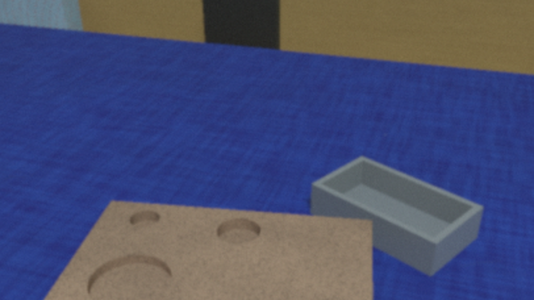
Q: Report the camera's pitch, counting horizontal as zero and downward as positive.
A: 28°.
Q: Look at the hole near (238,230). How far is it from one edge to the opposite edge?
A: 2.0 cm.
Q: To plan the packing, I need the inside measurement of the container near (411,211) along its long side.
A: 7.2 cm.
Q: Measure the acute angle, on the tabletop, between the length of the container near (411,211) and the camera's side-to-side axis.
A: 45°.
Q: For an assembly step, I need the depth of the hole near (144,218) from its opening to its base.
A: 0.6 cm.
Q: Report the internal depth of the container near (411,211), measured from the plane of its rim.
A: 1.6 cm.
